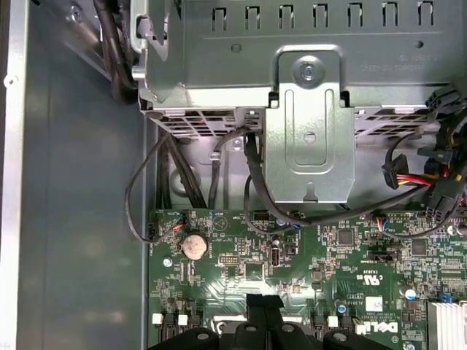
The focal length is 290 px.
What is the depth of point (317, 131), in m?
0.157
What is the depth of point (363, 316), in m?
0.230
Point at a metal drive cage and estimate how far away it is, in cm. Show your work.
Position in the image: (306, 123)
Edge pixels: (140, 101), (425, 101)
Span in the image = 425 − 140 = 285 px
Physical span ≈ 16.0 cm
Depth = focal length × physical span ÷ span in the image = 290 × 16.0 ÷ 285 = 16.3 cm
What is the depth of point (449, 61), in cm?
15.5
